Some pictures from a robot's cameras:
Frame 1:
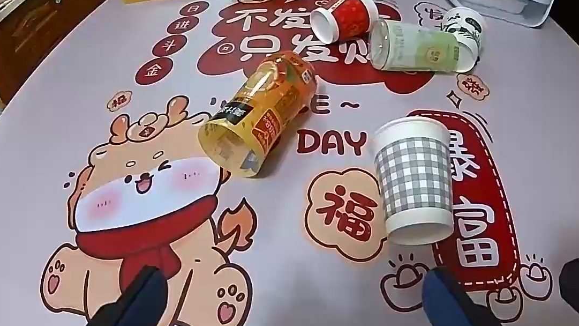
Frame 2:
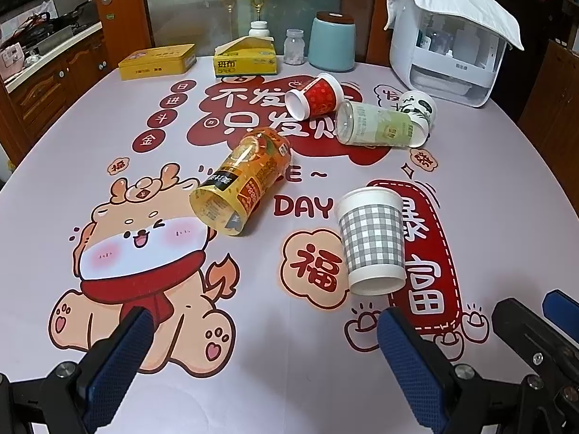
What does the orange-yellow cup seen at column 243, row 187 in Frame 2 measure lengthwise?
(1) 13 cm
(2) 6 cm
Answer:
1
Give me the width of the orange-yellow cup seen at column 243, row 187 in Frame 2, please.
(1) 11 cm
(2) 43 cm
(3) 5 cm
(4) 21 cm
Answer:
3
